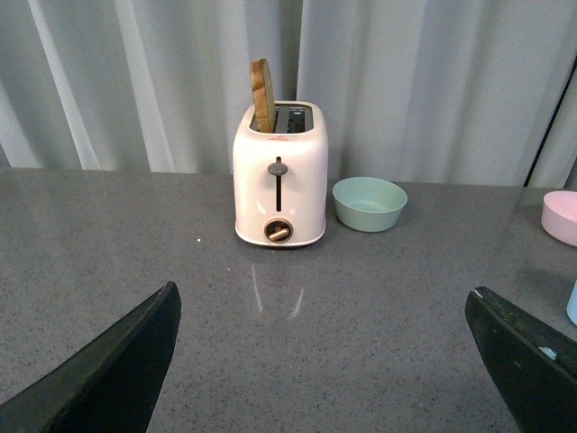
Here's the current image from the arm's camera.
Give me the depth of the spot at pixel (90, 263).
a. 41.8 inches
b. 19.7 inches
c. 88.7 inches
b. 19.7 inches
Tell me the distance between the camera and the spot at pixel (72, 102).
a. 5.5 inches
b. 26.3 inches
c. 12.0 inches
b. 26.3 inches
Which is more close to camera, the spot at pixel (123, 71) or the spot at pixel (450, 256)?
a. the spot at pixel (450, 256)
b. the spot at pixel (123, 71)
a. the spot at pixel (450, 256)
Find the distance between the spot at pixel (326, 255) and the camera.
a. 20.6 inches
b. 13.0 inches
a. 20.6 inches
